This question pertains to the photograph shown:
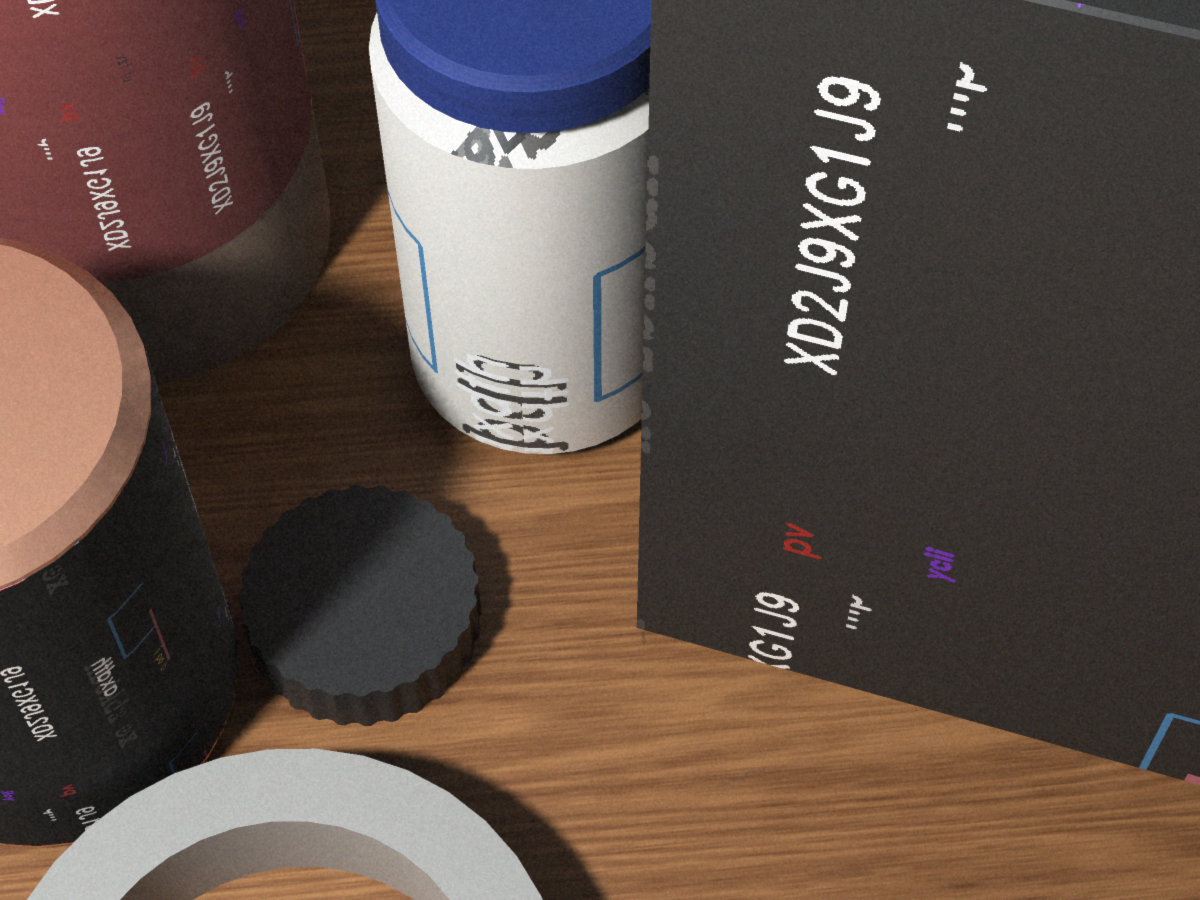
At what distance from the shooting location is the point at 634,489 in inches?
18.94

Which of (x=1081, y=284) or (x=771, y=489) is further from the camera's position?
(x=771, y=489)

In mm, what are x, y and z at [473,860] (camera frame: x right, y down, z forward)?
(-24, 77, 411)

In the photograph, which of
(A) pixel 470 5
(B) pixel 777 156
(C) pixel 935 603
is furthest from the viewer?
(C) pixel 935 603

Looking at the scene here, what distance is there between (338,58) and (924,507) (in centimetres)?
22.7

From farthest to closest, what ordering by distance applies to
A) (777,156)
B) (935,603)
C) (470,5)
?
(935,603)
(470,5)
(777,156)

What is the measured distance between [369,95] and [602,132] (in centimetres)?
15.8

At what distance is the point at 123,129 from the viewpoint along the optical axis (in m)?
0.423

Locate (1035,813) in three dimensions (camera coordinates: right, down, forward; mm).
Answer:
(88, 73, 441)

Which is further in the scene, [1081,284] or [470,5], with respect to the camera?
[470,5]

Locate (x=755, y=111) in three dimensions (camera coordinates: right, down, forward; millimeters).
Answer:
(22, -48, 314)

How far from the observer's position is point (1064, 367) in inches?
13.44

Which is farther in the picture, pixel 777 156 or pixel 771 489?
pixel 771 489

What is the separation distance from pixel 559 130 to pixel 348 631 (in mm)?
118

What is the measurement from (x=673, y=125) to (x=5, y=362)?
123 mm

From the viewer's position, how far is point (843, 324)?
35.0 cm

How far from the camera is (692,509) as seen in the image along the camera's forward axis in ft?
1.357

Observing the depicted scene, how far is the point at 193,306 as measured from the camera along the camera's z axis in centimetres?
47.7

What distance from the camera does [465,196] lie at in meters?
0.406

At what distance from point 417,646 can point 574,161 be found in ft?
0.359

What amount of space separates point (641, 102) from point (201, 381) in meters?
0.146

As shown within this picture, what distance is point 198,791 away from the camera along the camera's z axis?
16.48 inches

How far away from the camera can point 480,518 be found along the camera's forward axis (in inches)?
18.80
